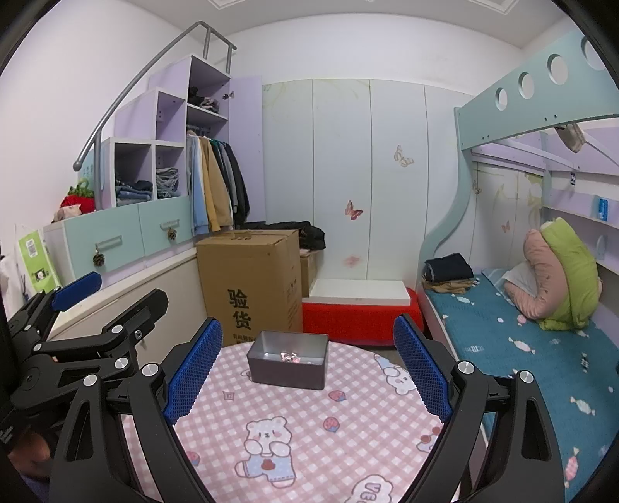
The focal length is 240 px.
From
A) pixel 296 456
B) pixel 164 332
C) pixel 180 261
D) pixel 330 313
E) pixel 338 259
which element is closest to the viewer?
pixel 296 456

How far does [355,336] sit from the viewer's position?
1454 millimetres

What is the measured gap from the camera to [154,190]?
92.6 centimetres

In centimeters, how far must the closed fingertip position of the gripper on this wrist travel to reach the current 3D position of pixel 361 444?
29.6

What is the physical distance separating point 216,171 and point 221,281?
63.9 centimetres

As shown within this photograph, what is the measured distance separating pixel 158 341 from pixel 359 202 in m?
1.439

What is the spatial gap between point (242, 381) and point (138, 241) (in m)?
0.800

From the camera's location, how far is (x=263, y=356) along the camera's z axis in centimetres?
48.8

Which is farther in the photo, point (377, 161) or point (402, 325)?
point (377, 161)

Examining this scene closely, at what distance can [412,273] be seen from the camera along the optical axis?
1.632m

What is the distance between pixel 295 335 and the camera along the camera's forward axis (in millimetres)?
477

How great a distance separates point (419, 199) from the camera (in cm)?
147.3

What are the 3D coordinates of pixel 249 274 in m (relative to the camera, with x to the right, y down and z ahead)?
(-0.249, 0.073, 1.051)

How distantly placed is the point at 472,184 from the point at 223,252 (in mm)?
1651

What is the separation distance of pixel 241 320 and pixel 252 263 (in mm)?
326

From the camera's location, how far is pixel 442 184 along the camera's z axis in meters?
1.401

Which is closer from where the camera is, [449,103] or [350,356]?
[350,356]

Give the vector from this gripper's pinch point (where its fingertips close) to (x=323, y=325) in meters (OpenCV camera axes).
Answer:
(0.111, 0.392, 1.342)

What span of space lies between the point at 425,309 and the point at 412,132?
1.178 metres

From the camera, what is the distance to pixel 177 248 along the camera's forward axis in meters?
1.119

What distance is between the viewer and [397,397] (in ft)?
1.167

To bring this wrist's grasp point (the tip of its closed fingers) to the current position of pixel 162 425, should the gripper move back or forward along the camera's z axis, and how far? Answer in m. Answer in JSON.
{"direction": "back", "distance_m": 0.082}

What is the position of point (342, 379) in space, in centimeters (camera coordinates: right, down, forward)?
(7.2, 23.8, 42.2)

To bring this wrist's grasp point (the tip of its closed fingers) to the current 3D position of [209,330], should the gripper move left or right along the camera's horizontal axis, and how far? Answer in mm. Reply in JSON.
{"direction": "left", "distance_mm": 45}

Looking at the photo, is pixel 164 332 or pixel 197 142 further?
pixel 197 142

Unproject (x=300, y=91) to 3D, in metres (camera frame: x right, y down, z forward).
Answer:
(-0.039, -1.185, 1.415)

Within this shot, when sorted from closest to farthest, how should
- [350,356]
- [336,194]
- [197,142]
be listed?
[350,356] → [197,142] → [336,194]
